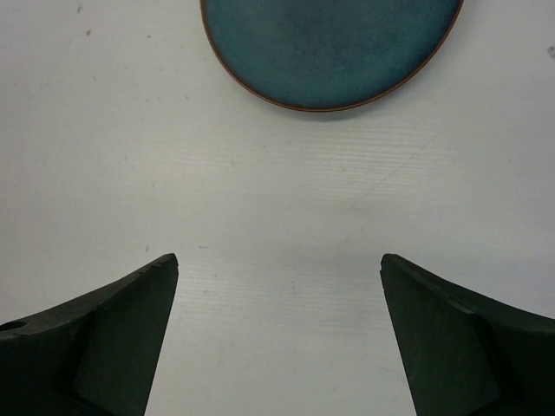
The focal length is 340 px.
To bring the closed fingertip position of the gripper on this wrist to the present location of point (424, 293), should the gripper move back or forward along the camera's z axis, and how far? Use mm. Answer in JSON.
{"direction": "back", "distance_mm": 45}

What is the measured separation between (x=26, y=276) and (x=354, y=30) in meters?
0.425

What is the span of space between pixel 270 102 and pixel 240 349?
23.1 cm

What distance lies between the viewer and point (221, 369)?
334 mm

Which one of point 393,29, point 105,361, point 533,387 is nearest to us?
point 533,387

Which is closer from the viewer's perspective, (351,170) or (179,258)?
(351,170)

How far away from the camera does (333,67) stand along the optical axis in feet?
0.920

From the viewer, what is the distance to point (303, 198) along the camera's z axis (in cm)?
31.0

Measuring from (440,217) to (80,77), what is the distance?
38.1 centimetres

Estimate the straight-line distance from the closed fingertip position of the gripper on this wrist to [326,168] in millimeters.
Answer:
173

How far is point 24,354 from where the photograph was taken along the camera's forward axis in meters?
0.062

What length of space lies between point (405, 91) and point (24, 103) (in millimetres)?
396

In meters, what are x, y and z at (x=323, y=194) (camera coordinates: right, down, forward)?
(0.038, -0.014, 0.306)

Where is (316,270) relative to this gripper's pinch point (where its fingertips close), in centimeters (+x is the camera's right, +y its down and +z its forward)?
(3.3, 3.2, 16.2)

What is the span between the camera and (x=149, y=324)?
4.66 inches

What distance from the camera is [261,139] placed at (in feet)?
1.037

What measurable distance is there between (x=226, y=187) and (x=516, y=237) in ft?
0.827

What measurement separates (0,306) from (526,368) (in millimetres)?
500

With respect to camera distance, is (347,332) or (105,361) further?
(347,332)

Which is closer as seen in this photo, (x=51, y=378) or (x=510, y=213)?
(x=51, y=378)

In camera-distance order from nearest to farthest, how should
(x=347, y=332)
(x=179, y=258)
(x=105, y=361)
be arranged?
(x=105, y=361) < (x=347, y=332) < (x=179, y=258)

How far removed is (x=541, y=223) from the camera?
10.63 inches

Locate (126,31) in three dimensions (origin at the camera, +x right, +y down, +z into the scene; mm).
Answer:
(-157, -181, 341)

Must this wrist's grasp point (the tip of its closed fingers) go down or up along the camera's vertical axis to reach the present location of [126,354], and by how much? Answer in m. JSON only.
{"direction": "down", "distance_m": 0.019}

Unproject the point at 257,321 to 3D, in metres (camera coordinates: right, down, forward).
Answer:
(-0.023, 0.105, 0.324)

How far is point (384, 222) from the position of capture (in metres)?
0.296

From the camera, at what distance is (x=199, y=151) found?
33.0cm
